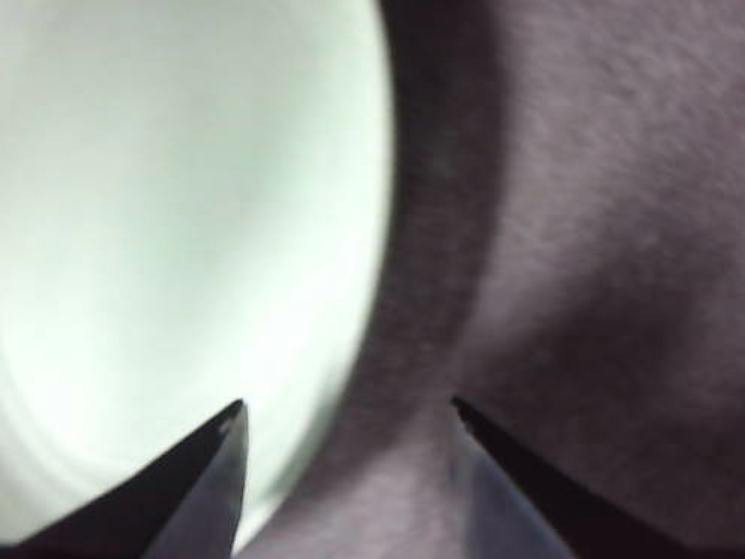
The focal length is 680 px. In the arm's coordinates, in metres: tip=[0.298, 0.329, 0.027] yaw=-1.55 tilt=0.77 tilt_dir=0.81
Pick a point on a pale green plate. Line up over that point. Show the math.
Pale green plate: pixel (124, 210)
Going straight down, the gripper lands at: (396, 413)
Gap right in the image: about -0.091 m
Gap up in the image: about 0.057 m
Image right, in the arm's axes = (cos(yaw), sin(yaw)) = (cos(-1.55), sin(-1.55)) = (0.021, -1.000)
Image up, in the arm's axes = (-sin(yaw), cos(yaw)) = (1.000, 0.021)
Move = gap right * image right + gap up * image up = -0.091 * (0.021, -1.000) + 0.057 * (1.000, 0.021) = (0.055, 0.092) m
Target = tip + move = (0.298, 0.329) + (0.055, 0.092) = (0.353, 0.421) m
Distance to move = sqrt(0.055^2 + 0.092^2) = 0.107 m
Already lined up (within 0.02 m)? 0.107 >= 0.02, so no
